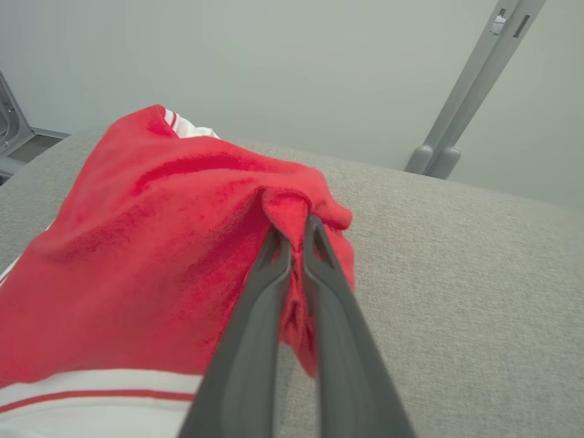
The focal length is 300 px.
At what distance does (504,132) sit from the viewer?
1.923ft

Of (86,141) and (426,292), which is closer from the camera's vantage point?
(426,292)

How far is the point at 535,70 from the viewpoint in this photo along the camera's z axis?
0.493 meters

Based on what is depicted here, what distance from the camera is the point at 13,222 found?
22.7cm

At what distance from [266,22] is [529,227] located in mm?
495

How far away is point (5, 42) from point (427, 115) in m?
0.905

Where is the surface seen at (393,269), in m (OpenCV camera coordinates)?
(0.081, 0.041, 0.239)

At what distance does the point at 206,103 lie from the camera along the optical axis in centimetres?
62.8

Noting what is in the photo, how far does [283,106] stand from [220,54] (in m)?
0.154

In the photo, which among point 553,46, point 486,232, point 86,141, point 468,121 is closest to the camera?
point 486,232

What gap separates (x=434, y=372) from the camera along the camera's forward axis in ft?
0.628

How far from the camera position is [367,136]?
0.628 metres

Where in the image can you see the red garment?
(159, 244)

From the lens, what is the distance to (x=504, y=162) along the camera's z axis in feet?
2.078

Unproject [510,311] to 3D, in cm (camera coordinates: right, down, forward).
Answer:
(17.0, 7.2, 23.0)

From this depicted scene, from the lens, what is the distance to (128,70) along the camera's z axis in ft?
1.960

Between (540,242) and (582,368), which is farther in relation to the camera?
(540,242)

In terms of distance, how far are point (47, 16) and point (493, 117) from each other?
89.4 cm
